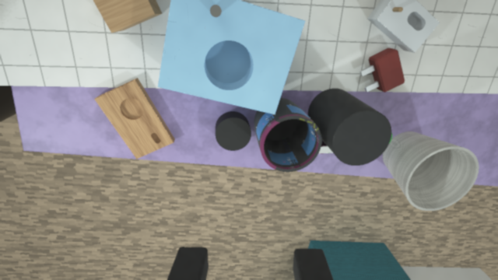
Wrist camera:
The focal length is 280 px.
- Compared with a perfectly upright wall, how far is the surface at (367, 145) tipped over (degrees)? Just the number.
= 90
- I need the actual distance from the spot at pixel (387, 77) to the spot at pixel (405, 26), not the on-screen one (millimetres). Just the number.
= 58
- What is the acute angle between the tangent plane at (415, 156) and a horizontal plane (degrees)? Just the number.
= 80
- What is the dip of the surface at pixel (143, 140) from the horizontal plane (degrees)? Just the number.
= 0
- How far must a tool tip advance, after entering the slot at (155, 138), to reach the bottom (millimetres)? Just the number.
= 5
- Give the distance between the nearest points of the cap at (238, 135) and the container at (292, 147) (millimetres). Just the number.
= 5
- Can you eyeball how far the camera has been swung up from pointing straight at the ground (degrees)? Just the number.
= 25
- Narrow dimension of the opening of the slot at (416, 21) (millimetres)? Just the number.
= 14
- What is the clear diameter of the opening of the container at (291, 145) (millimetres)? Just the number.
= 60
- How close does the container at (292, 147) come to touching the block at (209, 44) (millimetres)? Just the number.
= 6
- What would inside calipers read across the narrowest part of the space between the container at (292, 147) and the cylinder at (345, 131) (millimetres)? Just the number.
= 7
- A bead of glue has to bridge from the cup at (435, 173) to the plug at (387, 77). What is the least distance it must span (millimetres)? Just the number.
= 75
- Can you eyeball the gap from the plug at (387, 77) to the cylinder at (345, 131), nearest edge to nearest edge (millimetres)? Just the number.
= 16
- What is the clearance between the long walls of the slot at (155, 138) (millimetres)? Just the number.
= 8
